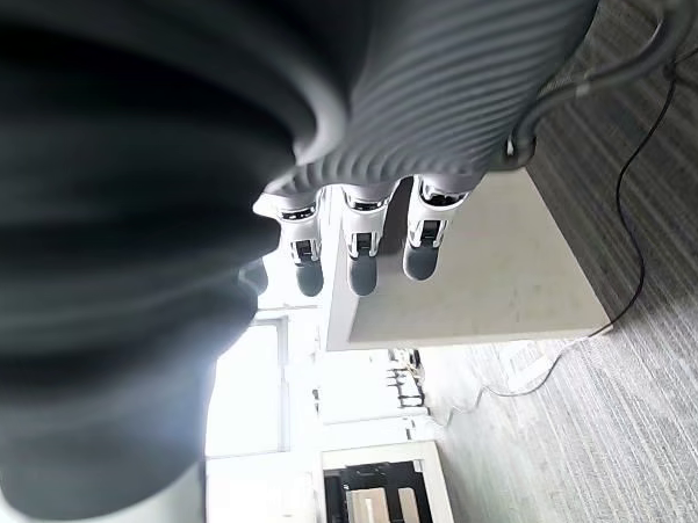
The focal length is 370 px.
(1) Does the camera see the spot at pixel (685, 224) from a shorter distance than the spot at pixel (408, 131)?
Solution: Nope.
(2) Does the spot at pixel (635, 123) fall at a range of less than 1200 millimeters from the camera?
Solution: Yep.
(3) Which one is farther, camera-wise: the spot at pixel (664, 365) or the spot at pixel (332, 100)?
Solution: The spot at pixel (664, 365).
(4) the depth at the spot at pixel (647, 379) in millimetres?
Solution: 785 millimeters.
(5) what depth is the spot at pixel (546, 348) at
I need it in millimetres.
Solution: 1034 millimeters.
